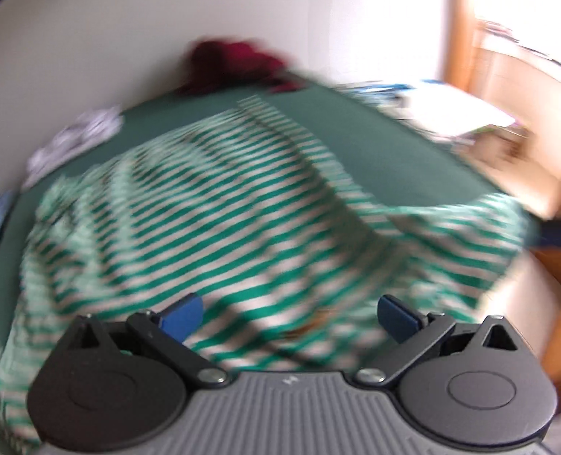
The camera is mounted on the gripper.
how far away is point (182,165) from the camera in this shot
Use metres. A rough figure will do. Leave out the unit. 0.37
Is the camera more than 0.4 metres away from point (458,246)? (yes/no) no
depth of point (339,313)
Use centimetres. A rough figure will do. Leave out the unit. 20
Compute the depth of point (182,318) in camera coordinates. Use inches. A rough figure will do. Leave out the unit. 5
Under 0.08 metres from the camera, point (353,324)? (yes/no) no
